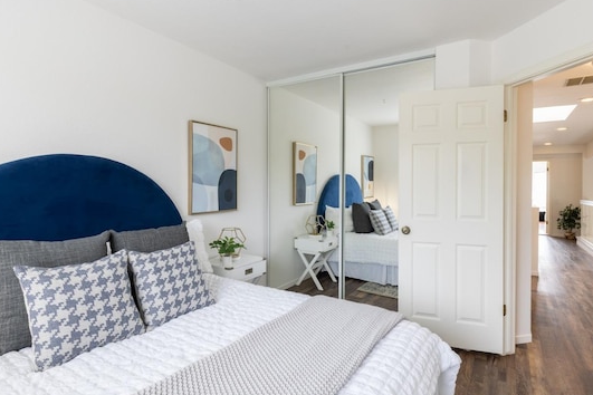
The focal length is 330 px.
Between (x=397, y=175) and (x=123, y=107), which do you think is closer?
(x=123, y=107)

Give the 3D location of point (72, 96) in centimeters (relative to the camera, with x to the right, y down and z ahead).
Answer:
(-134, -61, 199)

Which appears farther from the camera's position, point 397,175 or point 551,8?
point 397,175

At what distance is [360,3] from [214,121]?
5.16ft

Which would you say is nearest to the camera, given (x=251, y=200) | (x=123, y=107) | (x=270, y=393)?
(x=270, y=393)

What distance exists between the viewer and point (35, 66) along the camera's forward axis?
1833 mm

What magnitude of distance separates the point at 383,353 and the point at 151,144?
2062mm

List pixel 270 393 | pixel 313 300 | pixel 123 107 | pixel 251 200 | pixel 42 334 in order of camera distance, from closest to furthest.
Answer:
pixel 270 393 < pixel 42 334 < pixel 313 300 < pixel 123 107 < pixel 251 200

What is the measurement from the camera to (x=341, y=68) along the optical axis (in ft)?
10.2

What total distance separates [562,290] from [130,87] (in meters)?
5.03

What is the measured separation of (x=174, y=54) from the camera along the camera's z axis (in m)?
2.58

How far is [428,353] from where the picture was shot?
1427 millimetres

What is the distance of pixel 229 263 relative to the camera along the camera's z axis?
8.82 ft

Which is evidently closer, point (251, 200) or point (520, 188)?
point (520, 188)

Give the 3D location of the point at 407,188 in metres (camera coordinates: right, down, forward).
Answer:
(0.89, -0.08, 2.62)

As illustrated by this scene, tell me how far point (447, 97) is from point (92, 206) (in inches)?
99.8

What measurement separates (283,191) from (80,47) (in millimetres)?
2148

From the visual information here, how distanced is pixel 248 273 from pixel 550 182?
29.0 ft

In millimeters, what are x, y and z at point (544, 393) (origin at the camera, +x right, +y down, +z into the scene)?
(1536, 1210, 2040)

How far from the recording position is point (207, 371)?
1.19 meters

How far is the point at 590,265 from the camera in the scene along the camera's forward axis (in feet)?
16.9

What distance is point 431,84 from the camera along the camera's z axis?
273 cm

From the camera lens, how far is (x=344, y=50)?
2.72 m
